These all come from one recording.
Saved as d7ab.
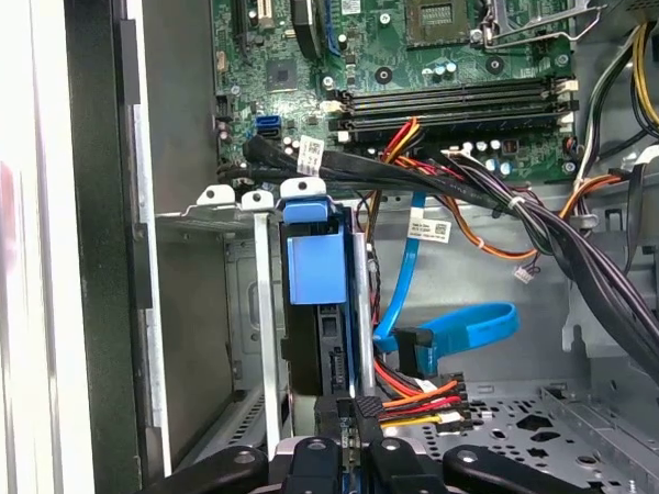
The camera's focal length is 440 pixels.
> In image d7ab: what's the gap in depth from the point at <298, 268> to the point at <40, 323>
17.5 centimeters
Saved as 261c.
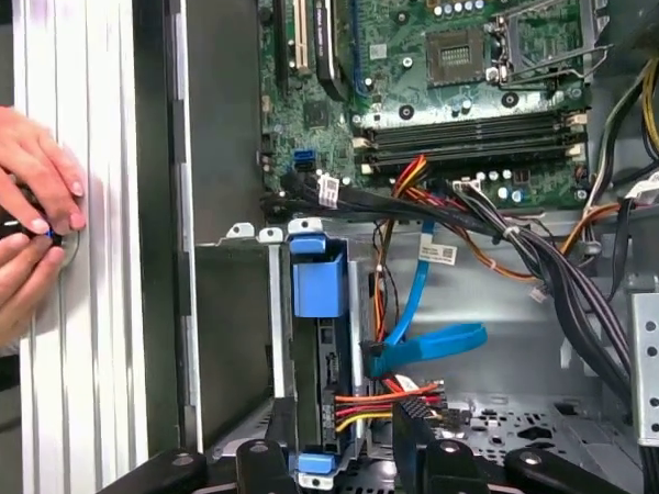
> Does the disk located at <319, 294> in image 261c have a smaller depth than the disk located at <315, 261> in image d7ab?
no
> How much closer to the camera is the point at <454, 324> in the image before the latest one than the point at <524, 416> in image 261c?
11.5 centimeters
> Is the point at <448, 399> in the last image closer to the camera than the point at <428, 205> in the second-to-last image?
no
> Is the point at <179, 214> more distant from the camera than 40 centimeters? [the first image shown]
no
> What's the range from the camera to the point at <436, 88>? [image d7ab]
29.5 centimeters
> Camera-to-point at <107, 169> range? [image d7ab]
15.4 centimeters
